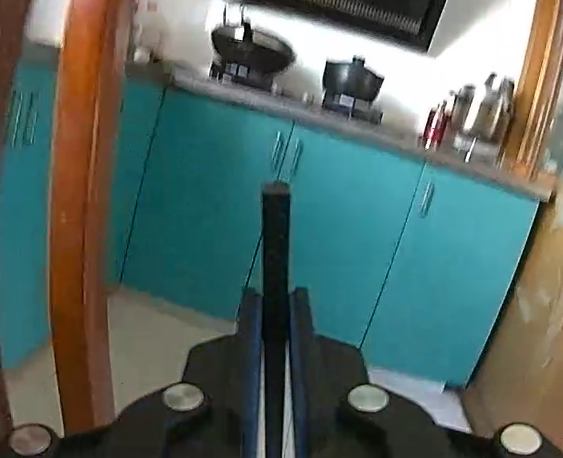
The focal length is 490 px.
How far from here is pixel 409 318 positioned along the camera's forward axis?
63.35 inches

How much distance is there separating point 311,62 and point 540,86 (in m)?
0.961

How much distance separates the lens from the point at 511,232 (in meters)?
1.504

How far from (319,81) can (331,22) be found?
246 millimetres

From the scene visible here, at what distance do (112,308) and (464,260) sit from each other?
1180 mm

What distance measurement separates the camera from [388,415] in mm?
80

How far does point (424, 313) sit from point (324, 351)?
1.592m

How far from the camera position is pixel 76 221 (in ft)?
0.896

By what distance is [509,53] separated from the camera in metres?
1.873

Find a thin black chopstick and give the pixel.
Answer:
(275, 224)

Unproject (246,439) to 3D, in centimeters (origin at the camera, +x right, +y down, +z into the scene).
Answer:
(-0.6, 3.7, 8.1)

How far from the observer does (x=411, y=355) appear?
1644mm

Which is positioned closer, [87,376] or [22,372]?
[87,376]

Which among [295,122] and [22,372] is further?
[295,122]

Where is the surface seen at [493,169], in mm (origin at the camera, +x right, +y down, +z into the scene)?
(688, -182, 1486)

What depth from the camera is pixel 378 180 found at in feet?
4.972

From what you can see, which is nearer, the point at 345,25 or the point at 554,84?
the point at 554,84

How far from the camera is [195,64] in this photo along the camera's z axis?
1.976m
